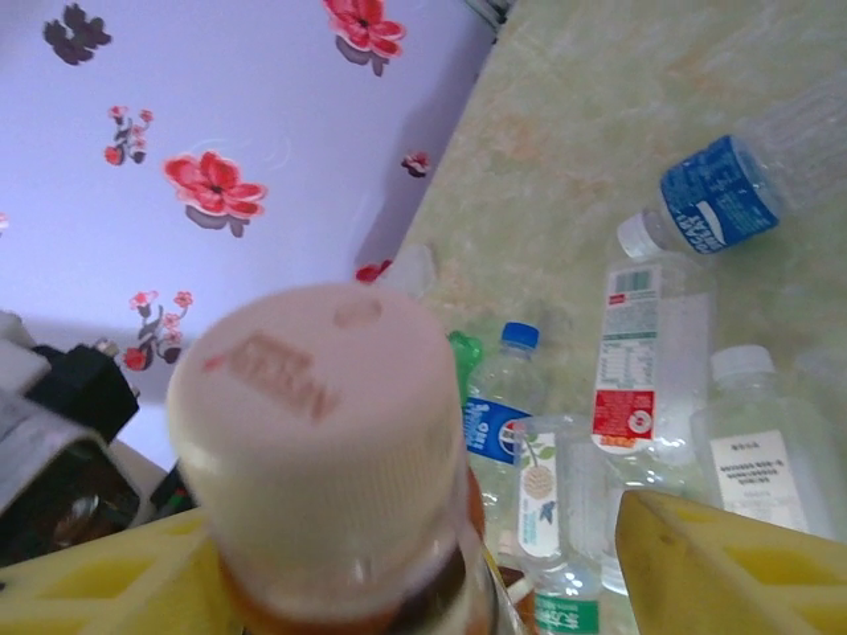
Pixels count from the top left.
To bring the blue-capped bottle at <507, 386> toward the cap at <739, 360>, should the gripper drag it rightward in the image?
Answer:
yes
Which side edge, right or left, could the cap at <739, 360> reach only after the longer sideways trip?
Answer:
left
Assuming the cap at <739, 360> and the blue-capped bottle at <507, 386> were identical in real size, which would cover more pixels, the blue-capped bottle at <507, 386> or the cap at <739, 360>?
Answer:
the cap
